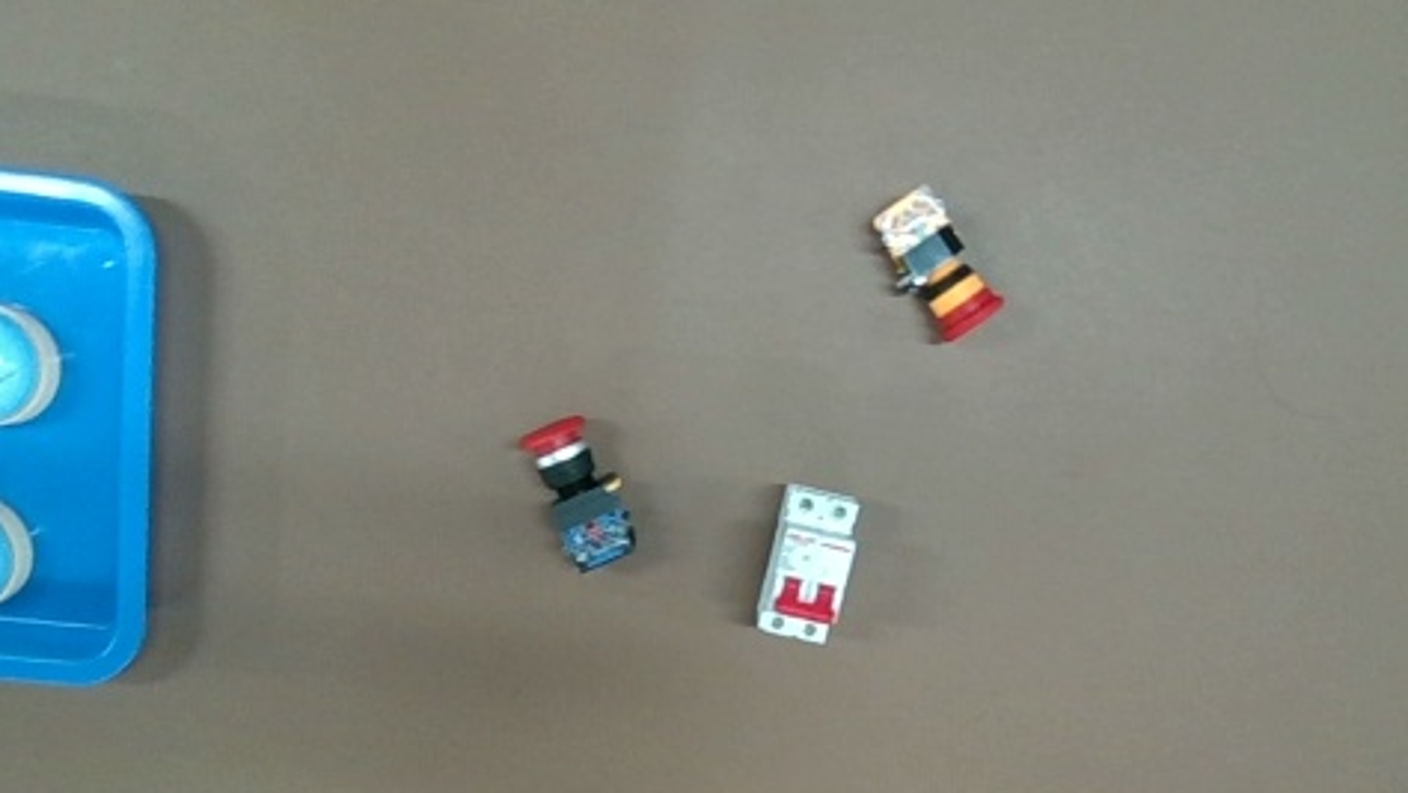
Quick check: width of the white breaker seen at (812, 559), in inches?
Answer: 1.6 inches
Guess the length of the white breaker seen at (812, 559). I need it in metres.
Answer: 0.075 metres
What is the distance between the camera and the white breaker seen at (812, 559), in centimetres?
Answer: 57.4 centimetres
